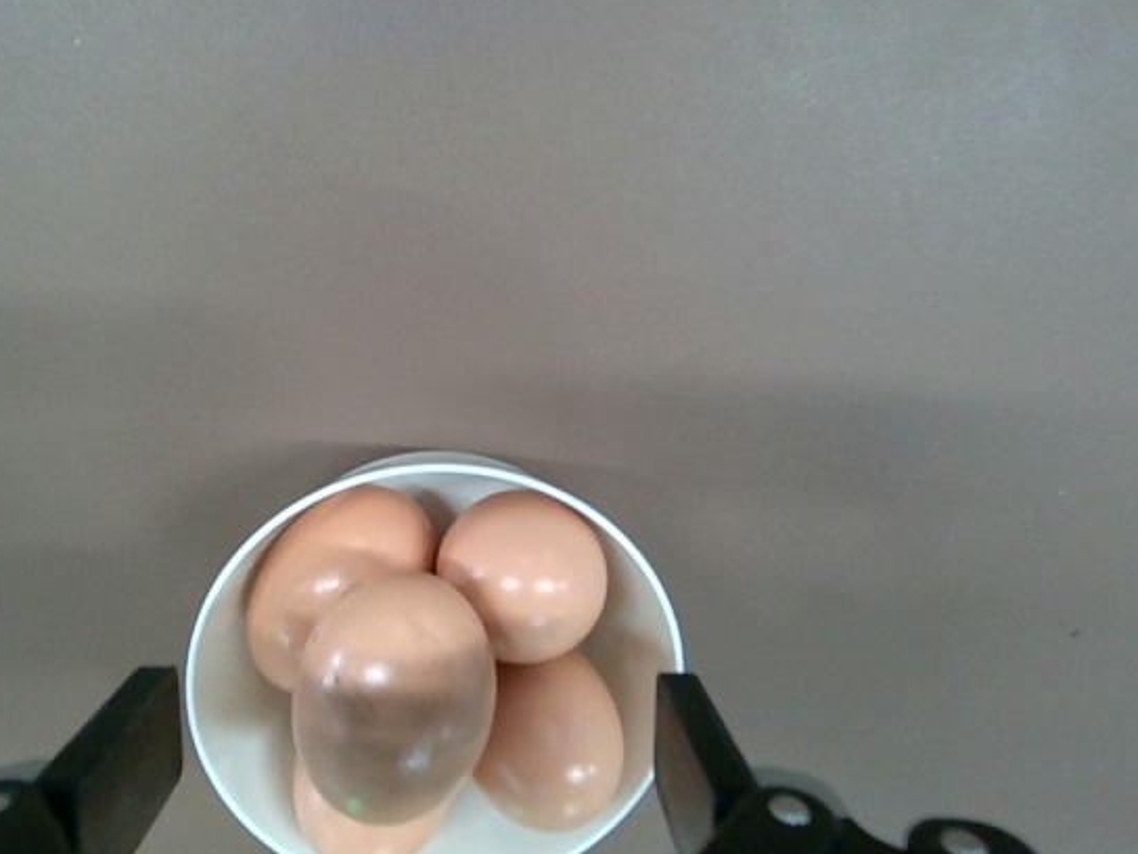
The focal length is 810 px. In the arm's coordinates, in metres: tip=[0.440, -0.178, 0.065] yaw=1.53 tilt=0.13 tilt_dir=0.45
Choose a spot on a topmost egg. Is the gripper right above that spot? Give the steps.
Topmost egg: at (394, 695)
Spot straight below the gripper: (424, 689)
Gap right in the image ≈ -0.006 m
Gap up in the image ≈ 0.000 m
Image right, in the arm's axes = (cos(yaw), sin(yaw)) = (cos(1.53), sin(1.53)) = (0.041, 0.999)
Image up, in the arm's axes = (-sin(yaw), cos(yaw)) = (-0.999, 0.041)
Move = gap right × image right + gap up × image up = -0.006 × (0.041, 0.999) + 0.000 × (-0.999, 0.041) = (0.000, -0.006) m
Goal = tip + move = (0.440, -0.178) + (0.000, -0.006) = (0.440, -0.184) m
Length of the move = √(0.000² + (-0.006)²) = 0.006 m
Lined up (within 0.02 m)? 0.006 < 0.02, so yes
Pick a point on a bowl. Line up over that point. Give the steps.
Bowl: at (233, 727)
Spot straight below the gripper: (424, 689)
Gap right in the image ≈ -0.050 m
Gap up in the image ≈ -0.034 m
Image right, in the arm's axes = (cos(yaw), sin(yaw)) = (cos(1.53), sin(1.53)) = (0.041, 0.999)
Image up, in the arm's axes = (-sin(yaw), cos(yaw)) = (-0.999, 0.041)
Move = gap right × image right + gap up × image up = -0.050 × (0.041, 0.999) + (-0.034) × (-0.999, 0.041) = (0.032, -0.051) m
Goal = tip + move = (0.440, -0.178) + (0.032, -0.051) = (0.472, -0.229) m
Length of the move = √(0.032² + (-0.051)²) = 0.060 m
Already lined up (within 0.02 m)? 0.060 ≥ 0.02, so no
